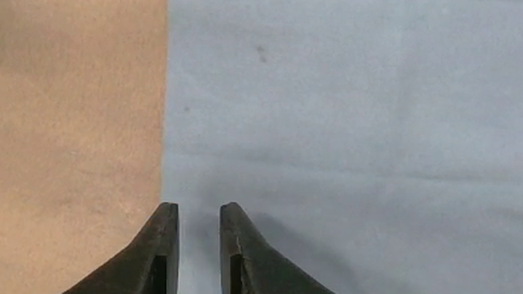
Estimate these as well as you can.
Input: Is it a move to the right to line the TCP up with the blue cloth at column 407, row 44? Answer in JSON.
Output: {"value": true}
Input: Depth to the blue cloth at column 407, row 44, please. Give it in millimeters. Answer in JSON.
Output: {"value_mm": 142}
